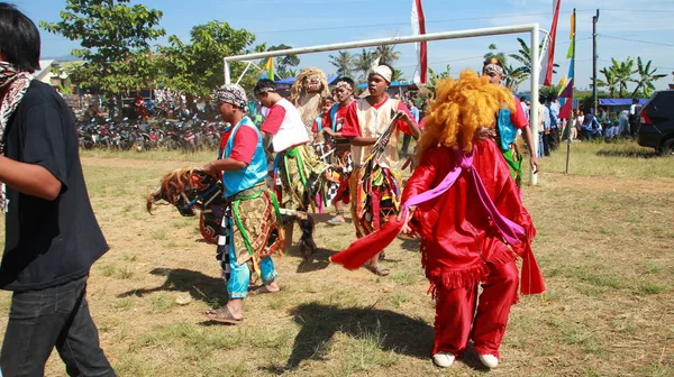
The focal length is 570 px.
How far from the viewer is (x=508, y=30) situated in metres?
9.22

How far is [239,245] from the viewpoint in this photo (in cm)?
434

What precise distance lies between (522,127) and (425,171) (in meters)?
1.88

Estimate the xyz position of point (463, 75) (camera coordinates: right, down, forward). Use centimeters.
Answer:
(81, -73, 365)

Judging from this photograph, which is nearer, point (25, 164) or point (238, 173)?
point (25, 164)

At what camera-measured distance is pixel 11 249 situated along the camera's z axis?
7.32ft

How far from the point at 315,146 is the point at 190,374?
182 inches

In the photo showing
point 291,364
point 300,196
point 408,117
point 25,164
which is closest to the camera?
point 25,164

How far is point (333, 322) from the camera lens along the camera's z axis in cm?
437

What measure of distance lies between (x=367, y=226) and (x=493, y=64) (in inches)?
84.1

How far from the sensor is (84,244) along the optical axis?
2.35 meters

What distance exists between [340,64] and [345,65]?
2.14ft

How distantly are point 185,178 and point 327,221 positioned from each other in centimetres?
371

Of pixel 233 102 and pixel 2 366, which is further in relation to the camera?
pixel 233 102

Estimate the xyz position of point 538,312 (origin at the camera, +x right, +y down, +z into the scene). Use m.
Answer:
(1.57, 0.97, 4.43)

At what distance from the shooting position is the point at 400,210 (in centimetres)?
340

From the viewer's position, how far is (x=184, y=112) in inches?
828

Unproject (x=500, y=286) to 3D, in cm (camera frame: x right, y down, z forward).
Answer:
(100, 60, 348)

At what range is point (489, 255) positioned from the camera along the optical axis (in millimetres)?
3508

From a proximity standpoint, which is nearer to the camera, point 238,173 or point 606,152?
point 238,173

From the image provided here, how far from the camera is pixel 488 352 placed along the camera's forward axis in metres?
3.54

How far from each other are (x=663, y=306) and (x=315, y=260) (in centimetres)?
329

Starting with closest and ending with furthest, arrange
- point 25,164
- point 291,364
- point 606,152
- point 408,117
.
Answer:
point 25,164 → point 291,364 → point 408,117 → point 606,152
